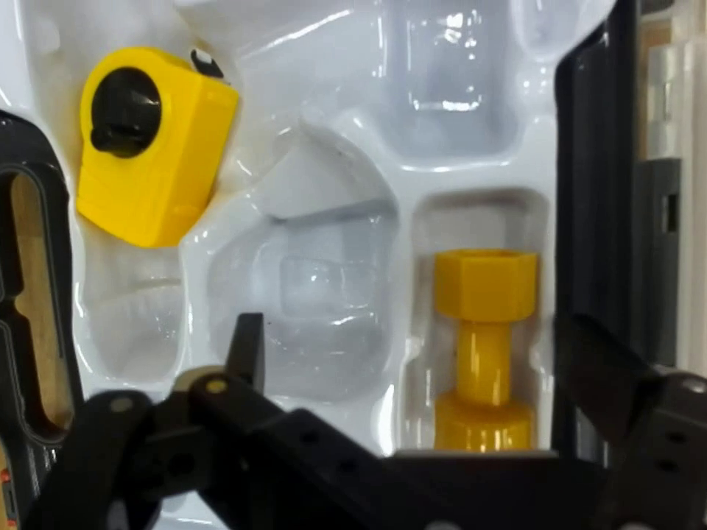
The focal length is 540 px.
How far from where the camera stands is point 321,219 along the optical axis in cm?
17.9

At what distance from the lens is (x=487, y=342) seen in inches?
6.15

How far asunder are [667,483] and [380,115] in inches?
4.74

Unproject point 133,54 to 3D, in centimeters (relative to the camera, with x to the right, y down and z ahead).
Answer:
(-6.8, -6.6, 16.4)

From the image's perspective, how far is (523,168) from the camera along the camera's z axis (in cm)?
15.5

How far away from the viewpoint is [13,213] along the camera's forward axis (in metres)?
0.194

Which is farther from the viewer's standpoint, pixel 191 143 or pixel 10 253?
pixel 10 253

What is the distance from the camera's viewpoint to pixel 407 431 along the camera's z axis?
0.164 metres

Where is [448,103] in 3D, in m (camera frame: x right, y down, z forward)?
(0.030, -0.051, 0.174)

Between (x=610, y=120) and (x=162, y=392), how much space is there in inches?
6.33

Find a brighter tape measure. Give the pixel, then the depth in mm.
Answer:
[183, 155], 161 mm

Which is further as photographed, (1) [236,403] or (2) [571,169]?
(2) [571,169]

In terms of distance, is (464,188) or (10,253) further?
(10,253)

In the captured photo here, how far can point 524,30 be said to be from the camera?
15.4 centimetres

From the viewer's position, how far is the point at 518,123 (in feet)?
0.508

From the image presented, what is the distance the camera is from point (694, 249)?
0.173 metres

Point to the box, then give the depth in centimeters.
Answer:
(599, 185), 16.7 centimeters

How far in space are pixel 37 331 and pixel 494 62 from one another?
0.187m
